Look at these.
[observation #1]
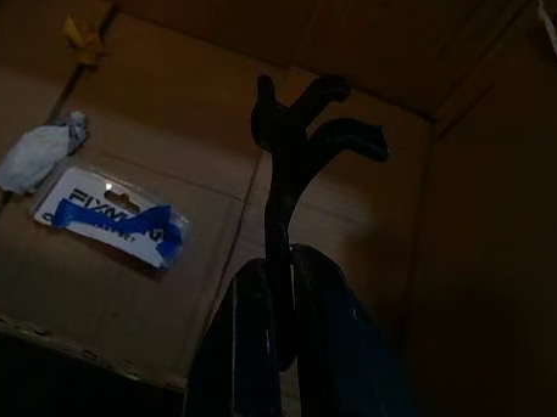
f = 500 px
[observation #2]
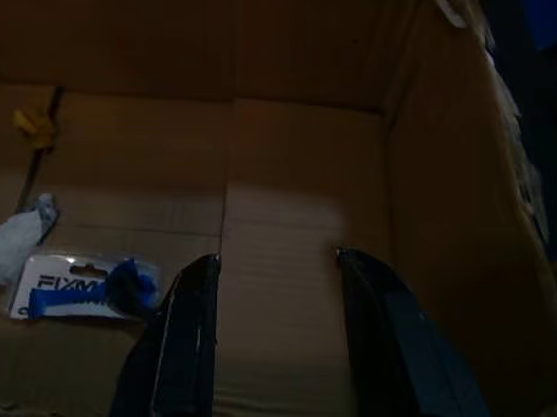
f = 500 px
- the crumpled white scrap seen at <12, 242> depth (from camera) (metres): 0.345
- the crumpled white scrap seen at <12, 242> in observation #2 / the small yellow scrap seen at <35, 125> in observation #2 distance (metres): 0.102
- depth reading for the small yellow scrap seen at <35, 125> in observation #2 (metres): 0.388
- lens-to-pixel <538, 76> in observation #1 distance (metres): 0.287
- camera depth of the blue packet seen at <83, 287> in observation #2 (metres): 0.337
